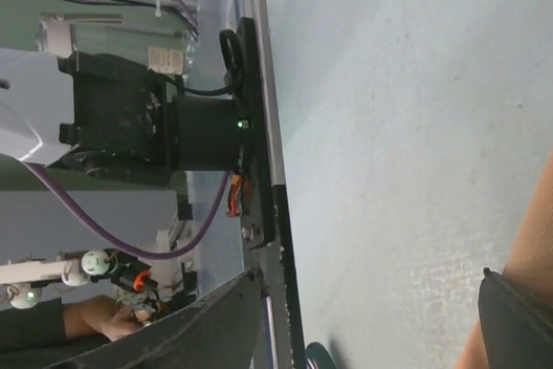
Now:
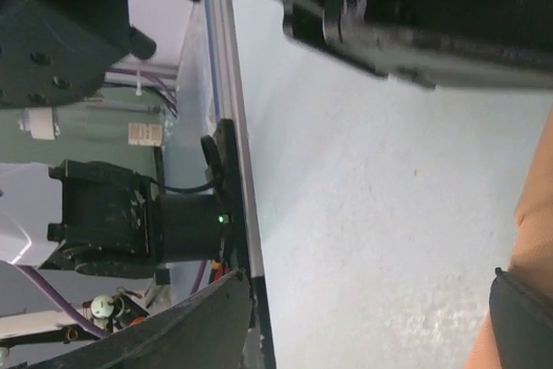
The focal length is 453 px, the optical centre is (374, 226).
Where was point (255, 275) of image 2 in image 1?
[275, 183]
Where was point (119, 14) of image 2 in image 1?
moved
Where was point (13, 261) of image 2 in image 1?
[21, 158]
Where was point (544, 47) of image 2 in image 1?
moved
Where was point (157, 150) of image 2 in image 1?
[179, 79]
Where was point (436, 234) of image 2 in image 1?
[491, 61]
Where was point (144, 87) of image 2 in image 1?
[163, 7]
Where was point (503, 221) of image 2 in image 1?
out of view
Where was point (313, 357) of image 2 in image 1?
[336, 256]
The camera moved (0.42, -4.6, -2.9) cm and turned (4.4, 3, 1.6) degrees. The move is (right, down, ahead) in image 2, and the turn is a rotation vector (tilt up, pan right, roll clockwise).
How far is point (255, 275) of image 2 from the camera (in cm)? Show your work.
Match in image 1: (275, 183)
Lens distortion: small
Without the rotation = (275, 183) rotated by (-4.4, -3, -1.6) degrees = (250, 221)
Parallax in y = 221 − 275 = -54 px
Pixels from centre = 221 − 226 = -5 px
Depth = (focal length × move down − pixels from centre × move ahead) ÷ parallax = (453 × (-4.6) − (-5) × (-2.9)) ÷ (-54) = (-2083.8 − 14.5) ÷ (-54) = -2098.3 ÷ (-54) = 38.9 cm
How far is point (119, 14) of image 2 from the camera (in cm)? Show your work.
Match in image 1: it moved, so can't triangulate
Depth ≈ 16.5 cm
